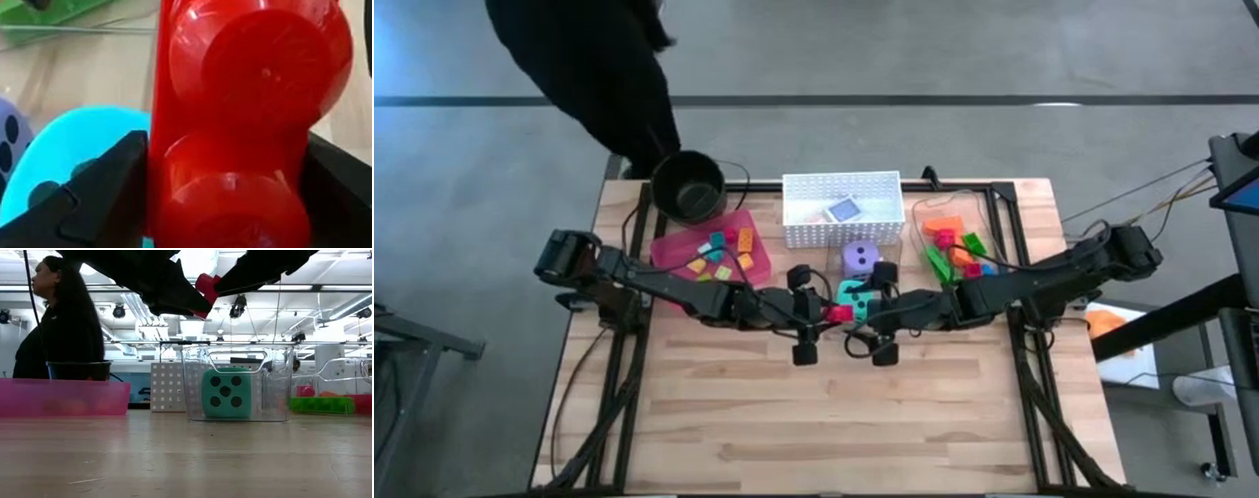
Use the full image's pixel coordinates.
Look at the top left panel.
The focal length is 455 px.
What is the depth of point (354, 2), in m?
0.369
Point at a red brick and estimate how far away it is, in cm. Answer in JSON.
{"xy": [245, 97], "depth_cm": 7.1}
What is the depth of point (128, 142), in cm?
9.7
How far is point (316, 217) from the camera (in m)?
0.083
